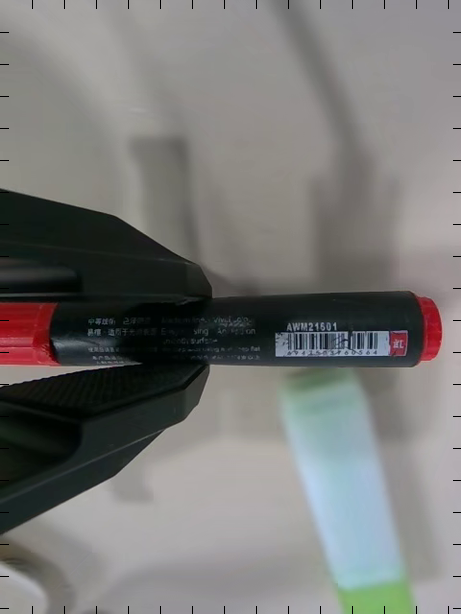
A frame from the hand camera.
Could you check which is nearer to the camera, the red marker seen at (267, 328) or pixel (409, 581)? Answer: the red marker seen at (267, 328)
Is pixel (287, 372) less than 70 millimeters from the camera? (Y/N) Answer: N
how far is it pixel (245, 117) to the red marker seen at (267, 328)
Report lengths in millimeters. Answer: 52 millimeters
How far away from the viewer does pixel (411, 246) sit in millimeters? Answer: 96 millimeters
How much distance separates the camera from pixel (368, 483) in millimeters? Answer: 102 millimeters
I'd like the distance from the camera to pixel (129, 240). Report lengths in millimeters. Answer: 68 millimeters
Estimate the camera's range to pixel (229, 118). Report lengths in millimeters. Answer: 93 millimeters
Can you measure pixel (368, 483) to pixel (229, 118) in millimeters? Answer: 103 millimeters
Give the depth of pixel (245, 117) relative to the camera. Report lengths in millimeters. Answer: 93 millimeters
